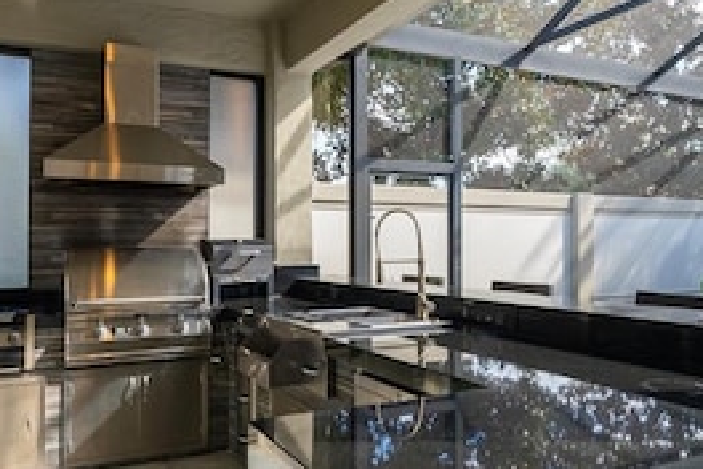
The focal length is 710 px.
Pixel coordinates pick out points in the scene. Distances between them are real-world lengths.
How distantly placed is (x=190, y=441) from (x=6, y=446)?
0.97 metres

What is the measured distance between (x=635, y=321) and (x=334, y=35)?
109 inches

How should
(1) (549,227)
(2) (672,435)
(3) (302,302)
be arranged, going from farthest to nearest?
(1) (549,227)
(3) (302,302)
(2) (672,435)

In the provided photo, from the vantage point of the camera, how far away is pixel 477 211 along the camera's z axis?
4875 mm

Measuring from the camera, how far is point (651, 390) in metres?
1.54

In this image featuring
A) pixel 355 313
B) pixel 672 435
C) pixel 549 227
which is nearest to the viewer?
pixel 672 435

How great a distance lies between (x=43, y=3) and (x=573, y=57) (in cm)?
341

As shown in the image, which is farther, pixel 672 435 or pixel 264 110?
pixel 264 110

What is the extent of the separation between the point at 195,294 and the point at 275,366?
62.9 inches

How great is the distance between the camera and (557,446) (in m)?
1.08

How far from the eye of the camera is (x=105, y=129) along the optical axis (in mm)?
4409

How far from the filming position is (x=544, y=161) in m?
4.93

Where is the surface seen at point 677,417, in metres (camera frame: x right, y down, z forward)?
(0.63, 0.35, 1.28)

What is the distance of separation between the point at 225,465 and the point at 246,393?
1.96 ft

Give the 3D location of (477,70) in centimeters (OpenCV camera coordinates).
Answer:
(89, -110, 490)

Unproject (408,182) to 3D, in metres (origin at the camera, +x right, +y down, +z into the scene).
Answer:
(0.40, -0.33, 4.76)

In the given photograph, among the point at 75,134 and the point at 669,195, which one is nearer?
the point at 75,134

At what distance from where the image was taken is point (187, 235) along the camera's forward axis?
480 cm

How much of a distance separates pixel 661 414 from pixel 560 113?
402 centimetres

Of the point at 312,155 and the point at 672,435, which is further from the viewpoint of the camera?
the point at 312,155

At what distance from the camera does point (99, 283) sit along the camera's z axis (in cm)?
432

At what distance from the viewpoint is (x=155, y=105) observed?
4622mm

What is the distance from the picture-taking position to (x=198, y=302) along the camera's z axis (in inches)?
176
